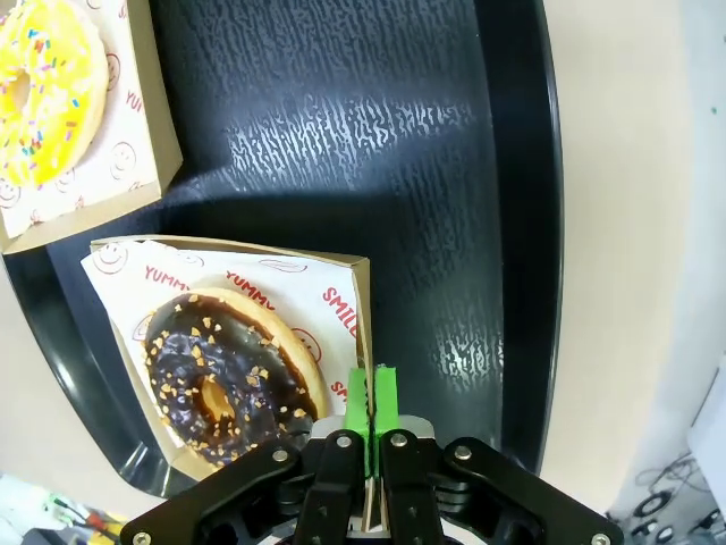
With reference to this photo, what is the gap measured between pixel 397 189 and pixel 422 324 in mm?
64

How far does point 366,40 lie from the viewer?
138 millimetres

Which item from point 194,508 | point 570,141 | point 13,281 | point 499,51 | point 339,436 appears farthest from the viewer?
point 13,281

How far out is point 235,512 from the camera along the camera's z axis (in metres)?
0.083

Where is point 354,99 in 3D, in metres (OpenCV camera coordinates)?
(-0.004, -0.071, 0.149)

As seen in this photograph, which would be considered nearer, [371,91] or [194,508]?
[194,508]

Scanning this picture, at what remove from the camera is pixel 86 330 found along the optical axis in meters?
0.218

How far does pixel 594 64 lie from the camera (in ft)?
0.438

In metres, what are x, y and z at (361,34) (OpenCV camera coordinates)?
(-0.001, -0.094, 0.137)

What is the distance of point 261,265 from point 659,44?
19.3cm

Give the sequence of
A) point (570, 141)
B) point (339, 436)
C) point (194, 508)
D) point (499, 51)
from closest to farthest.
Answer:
1. point (194, 508)
2. point (339, 436)
3. point (499, 51)
4. point (570, 141)

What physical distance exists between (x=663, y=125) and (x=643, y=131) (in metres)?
0.011

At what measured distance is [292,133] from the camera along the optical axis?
0.514 feet

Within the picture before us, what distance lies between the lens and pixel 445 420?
21.3cm

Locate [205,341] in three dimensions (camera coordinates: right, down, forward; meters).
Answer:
(-0.058, 0.022, 0.143)

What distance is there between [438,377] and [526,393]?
4.5 centimetres

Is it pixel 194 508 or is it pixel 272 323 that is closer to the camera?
pixel 194 508

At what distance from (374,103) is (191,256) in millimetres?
93

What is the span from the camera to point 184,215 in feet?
0.579

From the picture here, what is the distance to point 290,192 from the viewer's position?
0.168m

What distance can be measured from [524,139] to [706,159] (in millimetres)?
104

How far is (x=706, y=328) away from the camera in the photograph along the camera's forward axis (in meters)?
0.177

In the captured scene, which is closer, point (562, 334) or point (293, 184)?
point (293, 184)
